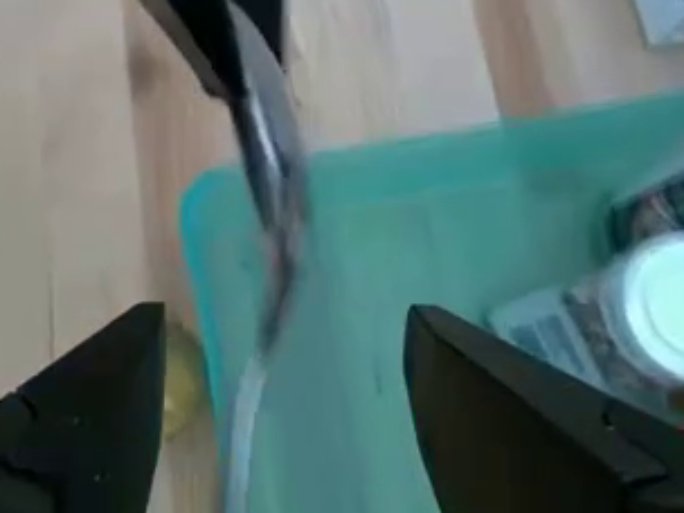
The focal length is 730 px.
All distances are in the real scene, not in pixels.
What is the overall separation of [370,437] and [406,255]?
0.271 feet

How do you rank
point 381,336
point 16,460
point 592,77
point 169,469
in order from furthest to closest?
point 592,77
point 381,336
point 169,469
point 16,460

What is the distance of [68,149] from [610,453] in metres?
0.307

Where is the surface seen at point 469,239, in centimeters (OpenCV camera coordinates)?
(5.7, -0.8, 35.2)

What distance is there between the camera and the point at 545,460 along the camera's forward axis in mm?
75

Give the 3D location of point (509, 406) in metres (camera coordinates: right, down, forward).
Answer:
(0.017, 0.015, 0.080)

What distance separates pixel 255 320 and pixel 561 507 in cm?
26.2

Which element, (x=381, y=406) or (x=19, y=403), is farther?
(x=381, y=406)

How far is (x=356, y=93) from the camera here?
1.180 ft

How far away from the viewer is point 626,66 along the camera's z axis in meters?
0.389

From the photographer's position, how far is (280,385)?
32.4 cm

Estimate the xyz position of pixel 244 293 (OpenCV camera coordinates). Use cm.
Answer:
(-4.5, 1.7, 32.9)

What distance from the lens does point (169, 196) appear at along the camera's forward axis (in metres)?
0.333

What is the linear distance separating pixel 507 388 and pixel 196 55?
3.02 inches

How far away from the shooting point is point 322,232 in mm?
341

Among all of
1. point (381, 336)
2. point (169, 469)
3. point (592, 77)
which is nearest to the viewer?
point (169, 469)

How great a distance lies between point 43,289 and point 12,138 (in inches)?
2.93

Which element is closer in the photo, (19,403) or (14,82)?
(19,403)

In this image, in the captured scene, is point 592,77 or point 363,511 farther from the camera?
point 592,77

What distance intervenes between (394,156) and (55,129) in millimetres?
160

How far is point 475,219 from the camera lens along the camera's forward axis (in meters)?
0.355

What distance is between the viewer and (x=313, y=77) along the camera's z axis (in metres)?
0.357

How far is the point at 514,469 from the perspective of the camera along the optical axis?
8.0 centimetres
